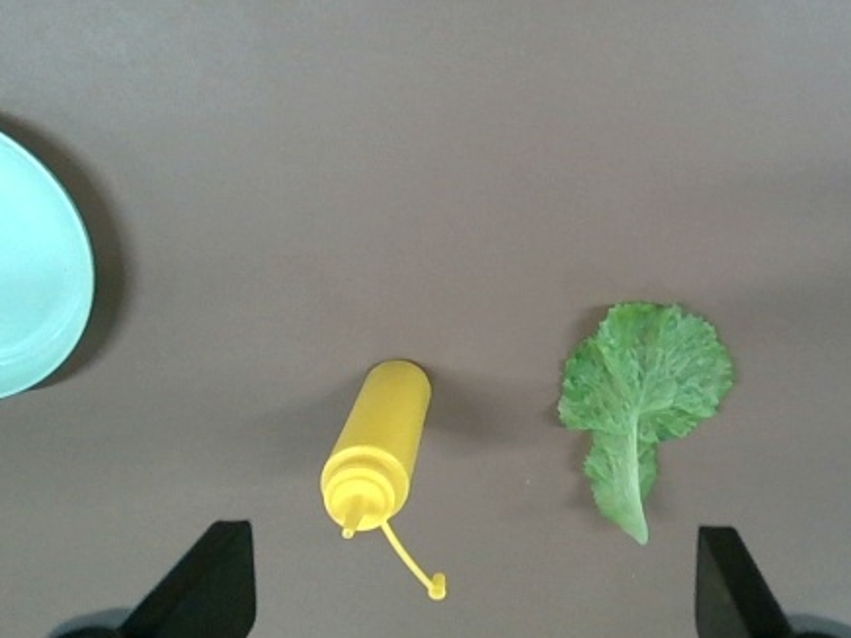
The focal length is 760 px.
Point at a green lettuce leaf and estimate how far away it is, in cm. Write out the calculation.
Position in the image: (654, 371)
Edges: (590, 481), (685, 311)
Apparent span = √((685 - 590)² + (481 - 311)²) = 195 px
True span ≈ 14.1 cm
Depth = focal length · true span / apparent span = 760 · 14.1 / 195 = 55.0 cm
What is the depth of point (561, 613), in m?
0.59
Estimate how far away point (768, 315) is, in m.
0.53
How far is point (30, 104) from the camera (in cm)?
48.1
